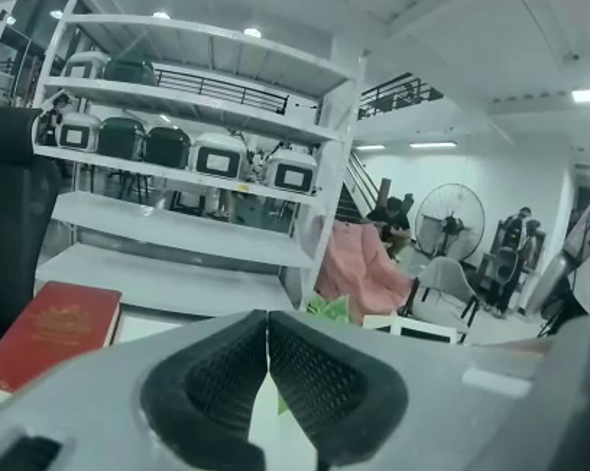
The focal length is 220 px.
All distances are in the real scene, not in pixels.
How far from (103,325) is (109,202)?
1581mm

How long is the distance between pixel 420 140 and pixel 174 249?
17.976ft

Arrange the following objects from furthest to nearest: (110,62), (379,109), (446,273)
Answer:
(379,109), (446,273), (110,62)

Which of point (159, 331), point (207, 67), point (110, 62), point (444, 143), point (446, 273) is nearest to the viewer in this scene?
point (159, 331)

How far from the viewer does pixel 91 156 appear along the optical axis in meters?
0.844

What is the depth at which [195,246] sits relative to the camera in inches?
47.46

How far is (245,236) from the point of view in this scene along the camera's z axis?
162.3 cm

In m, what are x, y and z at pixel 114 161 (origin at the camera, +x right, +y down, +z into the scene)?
(-0.968, -0.381, 0.900)

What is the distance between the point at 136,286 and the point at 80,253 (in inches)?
27.28

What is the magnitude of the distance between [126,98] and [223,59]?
72.8 cm

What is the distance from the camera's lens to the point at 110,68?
78.5 centimetres

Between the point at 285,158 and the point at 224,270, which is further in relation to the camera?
the point at 224,270

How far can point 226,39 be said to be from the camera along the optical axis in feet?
3.014

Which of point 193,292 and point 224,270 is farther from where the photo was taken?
point 224,270

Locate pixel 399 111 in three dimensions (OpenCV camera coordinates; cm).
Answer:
(244.4, -270.3, 428.3)

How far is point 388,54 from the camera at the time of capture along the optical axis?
1.738m

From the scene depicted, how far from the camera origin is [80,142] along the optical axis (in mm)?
894

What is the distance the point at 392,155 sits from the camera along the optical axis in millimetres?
5697

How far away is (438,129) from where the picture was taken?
157.71 inches

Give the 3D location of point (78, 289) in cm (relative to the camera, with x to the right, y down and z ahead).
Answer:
(-42.2, 12.6, 31.5)

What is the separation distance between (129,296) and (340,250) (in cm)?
165.2

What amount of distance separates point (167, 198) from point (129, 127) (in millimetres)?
2223

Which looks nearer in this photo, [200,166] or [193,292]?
[200,166]
